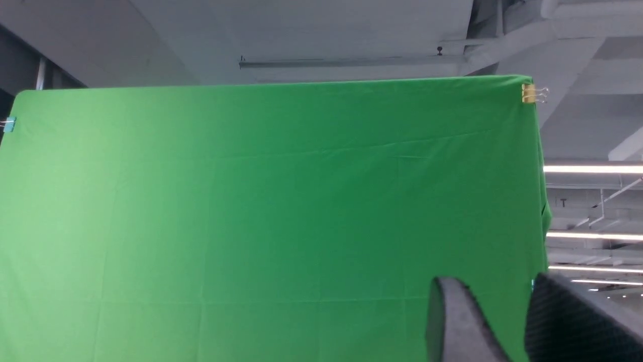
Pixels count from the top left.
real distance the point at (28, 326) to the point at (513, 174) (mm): 797
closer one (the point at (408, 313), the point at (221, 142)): point at (408, 313)
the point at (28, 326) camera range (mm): 749
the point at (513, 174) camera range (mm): 661
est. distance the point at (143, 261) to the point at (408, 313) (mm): 423
